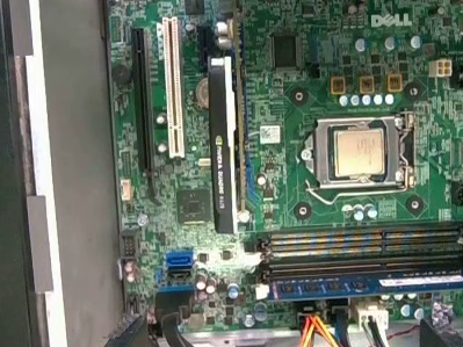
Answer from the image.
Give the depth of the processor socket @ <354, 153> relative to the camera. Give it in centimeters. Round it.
30 cm
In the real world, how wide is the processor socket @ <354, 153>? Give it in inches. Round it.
2 in
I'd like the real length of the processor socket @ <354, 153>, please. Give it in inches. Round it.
3 in
